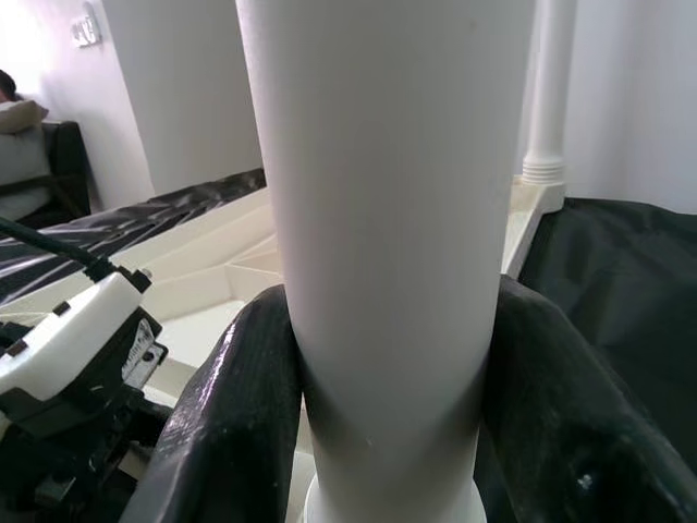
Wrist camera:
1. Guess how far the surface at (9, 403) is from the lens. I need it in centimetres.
~12.7cm.
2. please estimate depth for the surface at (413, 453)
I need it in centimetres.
~7.2cm.
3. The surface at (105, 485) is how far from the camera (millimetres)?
~175mm.
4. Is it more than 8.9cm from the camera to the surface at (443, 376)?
No.
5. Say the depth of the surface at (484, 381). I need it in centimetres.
~7.5cm.
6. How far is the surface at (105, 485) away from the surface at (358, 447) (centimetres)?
~15.6cm.
